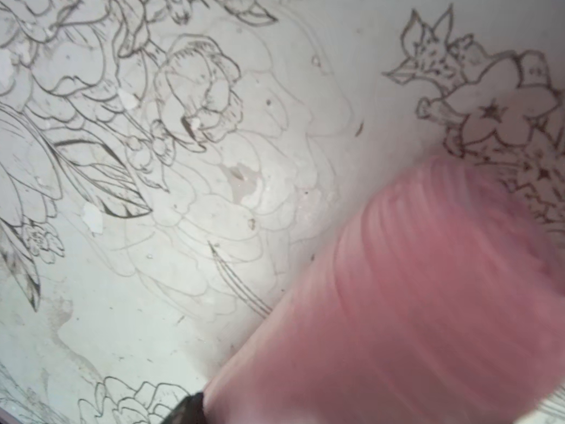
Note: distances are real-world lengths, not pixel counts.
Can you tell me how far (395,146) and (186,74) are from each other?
6.4cm

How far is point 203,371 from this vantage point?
16.0 cm

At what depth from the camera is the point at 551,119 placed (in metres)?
0.07

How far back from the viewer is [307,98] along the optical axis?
9.7 cm

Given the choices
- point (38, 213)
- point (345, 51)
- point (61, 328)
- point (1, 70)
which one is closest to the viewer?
point (345, 51)

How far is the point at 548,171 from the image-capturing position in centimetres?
7.6

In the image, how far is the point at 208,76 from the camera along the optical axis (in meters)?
0.11

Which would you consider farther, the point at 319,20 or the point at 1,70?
the point at 1,70

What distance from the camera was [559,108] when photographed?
2.80 inches

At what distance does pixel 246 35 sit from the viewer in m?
0.10

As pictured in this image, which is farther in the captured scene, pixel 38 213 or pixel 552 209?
pixel 38 213

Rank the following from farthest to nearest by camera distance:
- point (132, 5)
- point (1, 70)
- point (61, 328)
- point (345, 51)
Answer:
point (61, 328)
point (1, 70)
point (132, 5)
point (345, 51)

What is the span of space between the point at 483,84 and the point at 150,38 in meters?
0.09

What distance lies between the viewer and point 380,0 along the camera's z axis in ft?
0.27

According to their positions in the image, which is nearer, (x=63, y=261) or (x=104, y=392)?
(x=63, y=261)

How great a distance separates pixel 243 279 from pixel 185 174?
0.126 feet

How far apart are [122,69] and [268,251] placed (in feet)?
0.23

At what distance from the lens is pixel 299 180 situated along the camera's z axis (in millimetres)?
107

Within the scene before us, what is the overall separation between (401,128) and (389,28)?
22 mm

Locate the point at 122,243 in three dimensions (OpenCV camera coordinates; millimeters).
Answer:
(-60, 11, 153)

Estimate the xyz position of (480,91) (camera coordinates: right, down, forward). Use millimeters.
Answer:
(45, -26, 77)

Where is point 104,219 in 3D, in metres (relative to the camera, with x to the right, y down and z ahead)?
(-0.067, 0.003, 0.152)

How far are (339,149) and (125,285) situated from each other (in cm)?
11.0
